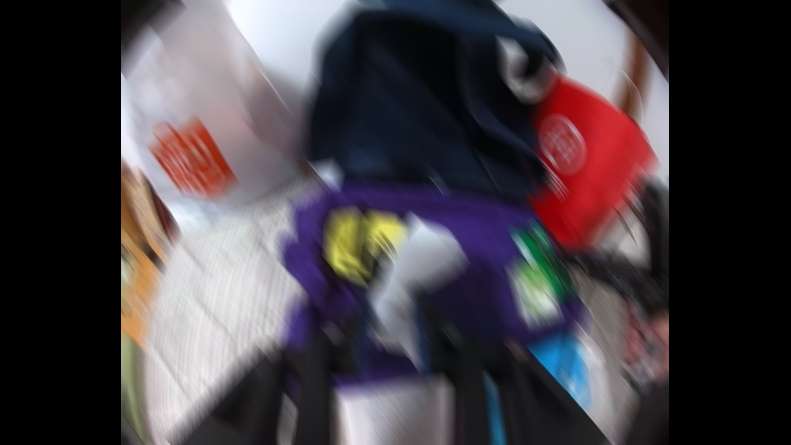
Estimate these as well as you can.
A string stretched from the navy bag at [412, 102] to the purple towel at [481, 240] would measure 22.0 centimetres.
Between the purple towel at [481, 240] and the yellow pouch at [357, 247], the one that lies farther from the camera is the purple towel.
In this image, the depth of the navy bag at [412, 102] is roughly 27.2 centimetres.
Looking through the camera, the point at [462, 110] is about 28.1 centimetres away.
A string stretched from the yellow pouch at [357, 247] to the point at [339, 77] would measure 22.9 centimetres.
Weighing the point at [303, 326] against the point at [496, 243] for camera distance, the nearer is the point at [303, 326].
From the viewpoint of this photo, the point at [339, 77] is 23.3 centimetres away.
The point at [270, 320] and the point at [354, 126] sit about 26.4 centimetres from each other.
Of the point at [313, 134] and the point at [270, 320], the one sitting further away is the point at [313, 134].
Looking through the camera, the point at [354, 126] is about 27.7 centimetres away.
